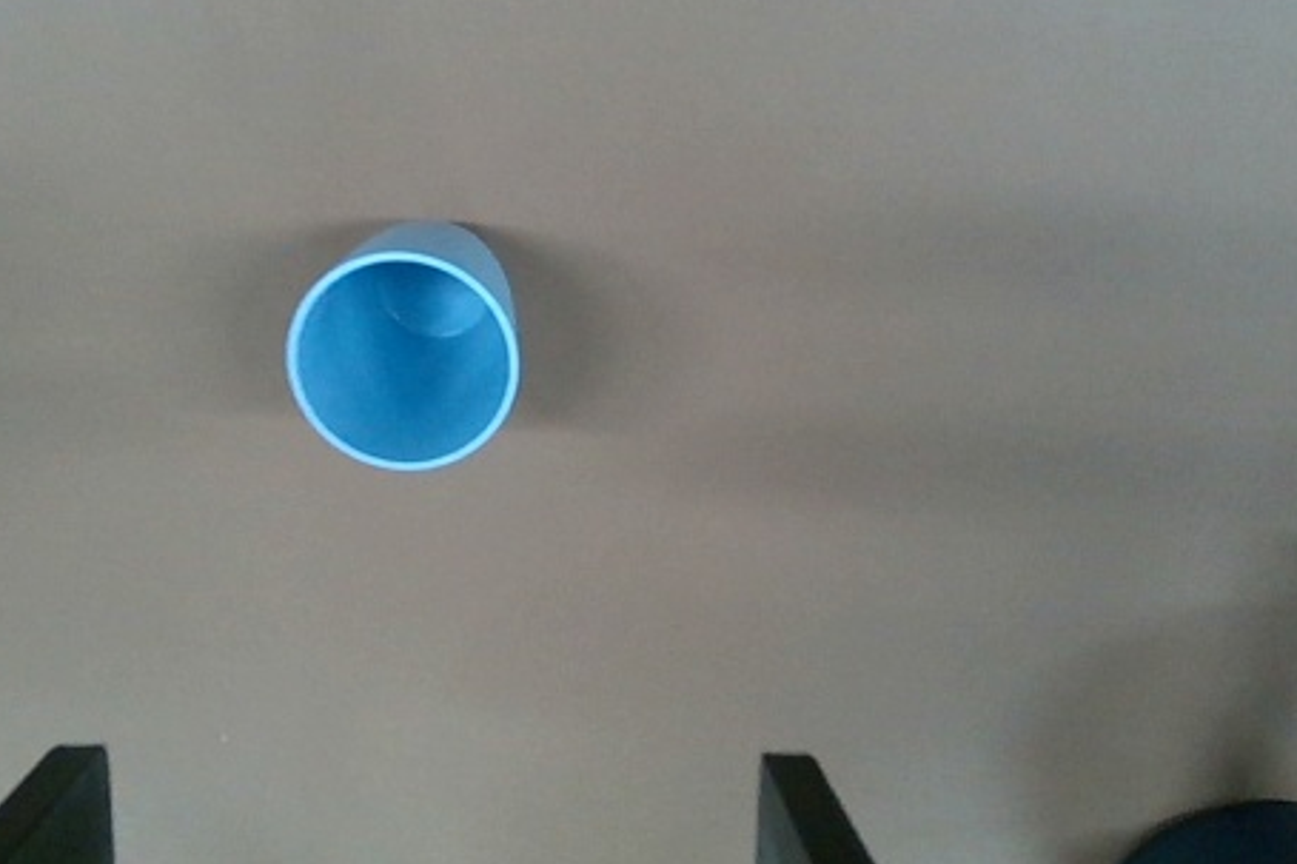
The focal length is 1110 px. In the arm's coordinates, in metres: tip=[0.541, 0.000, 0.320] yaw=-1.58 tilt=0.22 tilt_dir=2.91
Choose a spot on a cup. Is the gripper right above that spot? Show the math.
Cup: pixel (406, 360)
Where the gripper would land: (510, 339)
Gap right in the picture ≈ -0.047 m
Gap up in the picture ≈ -0.030 m
Picture right, in the arm's axes = (cos(yaw), sin(yaw)) = (cos(-1.58), sin(-1.58)) = (-0.009, -1.000)
Picture up, in the arm's axes = (-sin(yaw), cos(yaw)) = (1.000, -0.009)
Move = gap right · picture right + gap up · picture up = -0.047 · (-0.009, -1.000) + (-0.030) · (1.000, -0.009) = (-0.030, 0.047) m
New position = tip + move = (0.541, 0.000) + (-0.030, 0.047) = (0.511, 0.047) m
Length of the move = √((-0.030)² + 0.047²) = 0.056 m
Lined up (within 0.02 m)? 0.056 ≥ 0.02, so no
